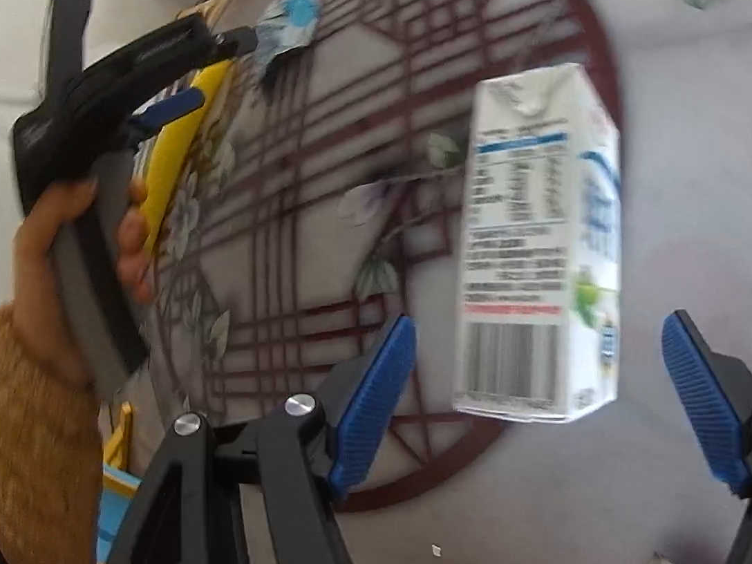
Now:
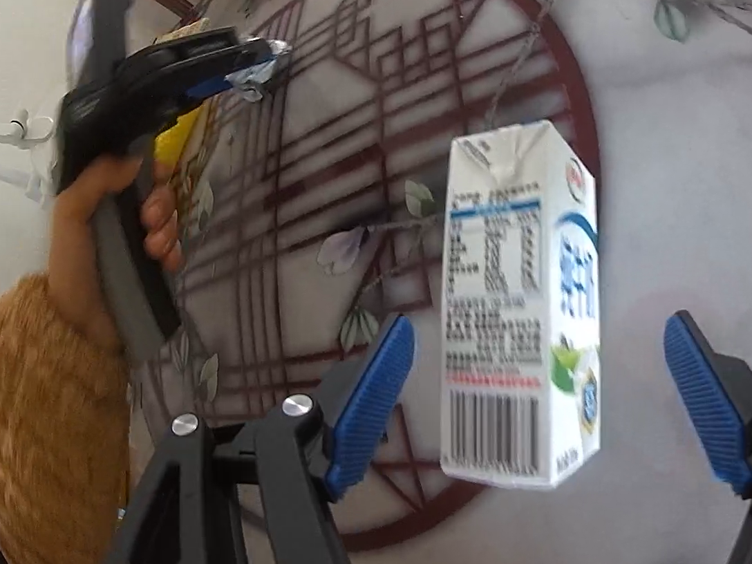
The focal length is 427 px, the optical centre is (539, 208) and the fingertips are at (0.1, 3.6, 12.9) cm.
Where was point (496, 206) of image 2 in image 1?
[523, 139]
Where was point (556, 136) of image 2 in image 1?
[581, 82]
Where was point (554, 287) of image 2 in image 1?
[578, 217]
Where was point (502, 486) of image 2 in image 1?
[518, 422]
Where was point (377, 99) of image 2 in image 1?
[403, 60]
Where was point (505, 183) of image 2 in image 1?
[532, 119]
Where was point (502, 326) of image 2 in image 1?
[525, 253]
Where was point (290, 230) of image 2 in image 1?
[311, 185]
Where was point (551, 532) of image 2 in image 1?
[563, 491]
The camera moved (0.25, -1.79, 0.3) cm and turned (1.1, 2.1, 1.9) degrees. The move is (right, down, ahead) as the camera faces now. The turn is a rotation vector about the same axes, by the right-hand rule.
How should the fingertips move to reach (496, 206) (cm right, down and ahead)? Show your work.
Same point in image 1: (523, 139)
Lens distortion: small
With the camera's turn undone = (523, 139) rotated by (-1.1, -2.1, -1.9) degrees = (505, 148)
Shift in y = 148 - 206 = -58 px
Pixels from centre = 148 - 208 = -60 px
Depth = (focal length * move down - pixels from centre * move ahead) / shift = (427 * (-1.79) - (-60) * 0.3) / (-58) = (-764.33 - (-18)) / (-58) = -746.33 / (-58) = 12.9 cm
Right of the camera = (x - centre x) * depth / focal length = (496 - 539) * 12.9 / 427 = -1.3 cm
Down from the camera = (y - centre y) * depth / focal length = (206 - 208) * 12.9 / 427 = -0.1 cm
From the fingertips = (right, down, depth) - fingertips = (-1.3, -0.1, 12.9) - (0.1, 3.6, 12.9) = (-1.4, -3.7, 0.0) cm
Between the fingers? no
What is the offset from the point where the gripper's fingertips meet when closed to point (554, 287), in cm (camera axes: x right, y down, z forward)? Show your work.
Same point in image 1: (578, 217)
Lens distortion: small
With the camera's turn undone = (578, 217) rotated by (-1.1, -2.1, -1.9) degrees = (563, 224)
Shift in y = 224 - 287 = -63 px
Pixels from centre = 224 - 208 = 16 px
Depth = (focal length * move down - pixels from centre * move ahead) / shift = (427 * (-1.79) - 16 * 0.3) / (-63) = (-764.33 - 4.8) / (-63) = -769.13 / (-63) = 12.2 cm
Right of the camera = (x - centre x) * depth / focal length = (554 - 539) * 12.2 / 427 = 0.4 cm
Down from the camera = (y - centre y) * depth / focal length = (287 - 208) * 12.2 / 427 = 2.3 cm
From the fingertips = (right, down, depth) - fingertips = (0.4, 2.3, 12.2) - (0.1, 3.6, 12.9) = (0.3, -1.3, -0.7) cm
Between the fingers? maybe
